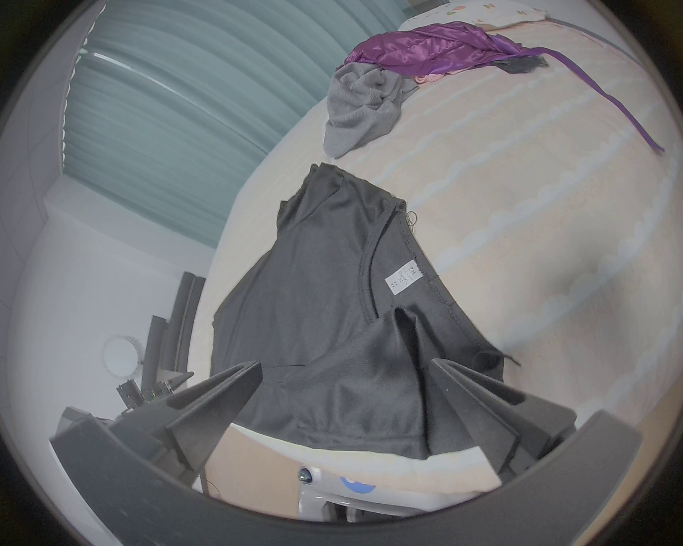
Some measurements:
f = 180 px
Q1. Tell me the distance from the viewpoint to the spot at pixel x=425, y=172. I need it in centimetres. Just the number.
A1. 18.5

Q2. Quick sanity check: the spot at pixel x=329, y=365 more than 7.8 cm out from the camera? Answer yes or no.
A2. Yes.

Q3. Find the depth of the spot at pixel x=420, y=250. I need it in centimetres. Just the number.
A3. 16.1

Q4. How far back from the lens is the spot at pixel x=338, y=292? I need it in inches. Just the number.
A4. 8.1

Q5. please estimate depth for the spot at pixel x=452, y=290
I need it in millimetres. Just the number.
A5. 131

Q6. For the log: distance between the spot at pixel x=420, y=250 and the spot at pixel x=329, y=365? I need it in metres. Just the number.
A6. 0.134

